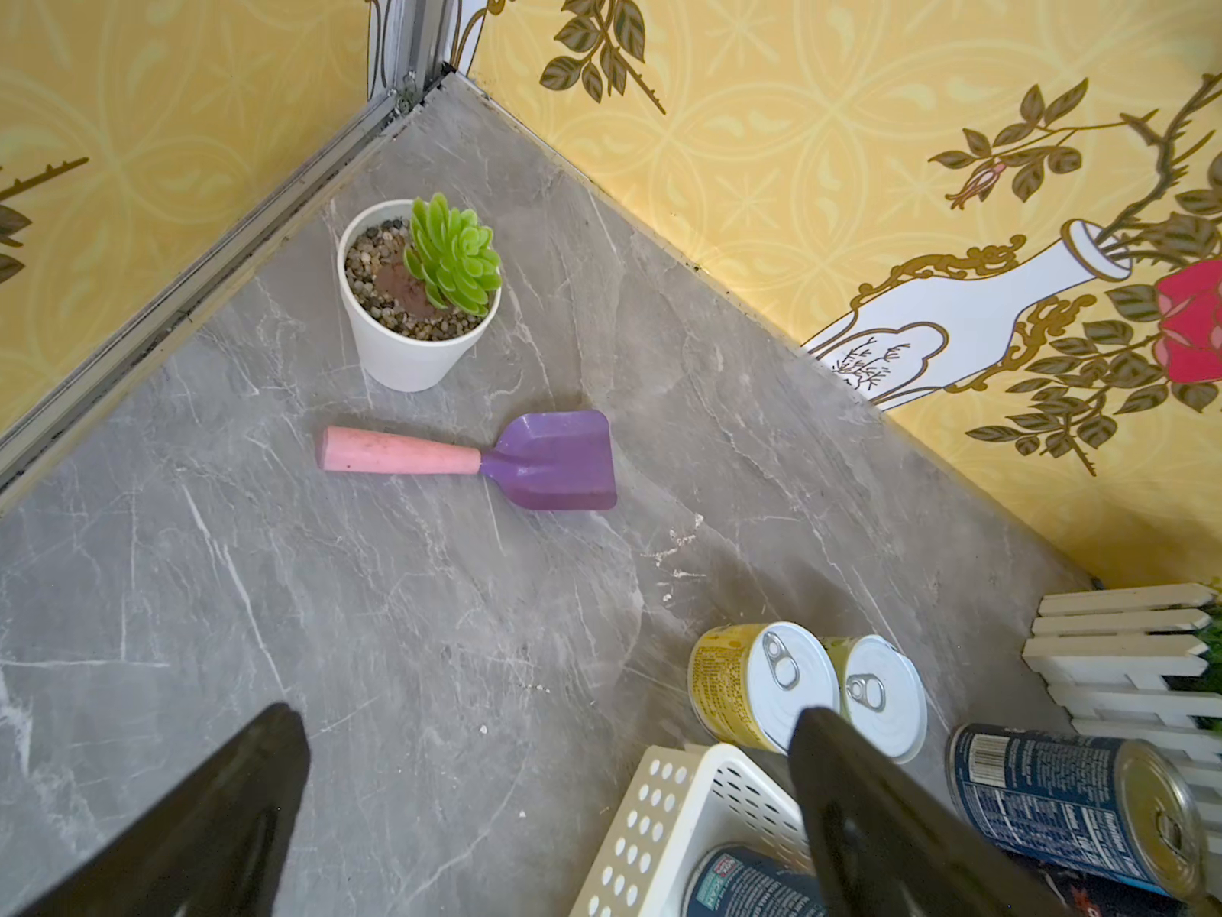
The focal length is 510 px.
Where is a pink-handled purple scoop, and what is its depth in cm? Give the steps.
Pixel: (548, 463)
Edge pixels: (367, 472), (611, 458)
Apparent size = sqrt((611 - 367)^2 + (472 - 458)^2) = 244 px
Real size ≈ 17.1 cm
Depth = focal length * real size / apparent size = 510 * 17.1 / 244 = 35.7 cm
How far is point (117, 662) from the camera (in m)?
0.26
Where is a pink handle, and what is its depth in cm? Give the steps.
Pixel: (350, 450)
Edge pixels: (318, 448), (480, 455)
Apparent size = sqrt((480 - 318)^2 + (455 - 448)^2) = 162 px
Real size ≈ 10.1 cm
Depth = focal length * real size / apparent size = 510 * 10.1 / 162 = 31.8 cm
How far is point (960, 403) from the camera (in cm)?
52.7
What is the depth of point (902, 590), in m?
0.47
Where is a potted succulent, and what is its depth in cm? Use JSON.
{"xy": [416, 256], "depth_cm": 27.0}
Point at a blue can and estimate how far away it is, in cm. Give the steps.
Pixel: (1083, 804)
Edge pixels: (1063, 865), (1100, 737)
Apparent size = sqrt((1100 - 1063)^2 + (865 - 737)^2) = 133 px
Real size ≈ 8.9 cm
Depth = focal length * real size / apparent size = 510 * 8.9 / 133 = 34.1 cm
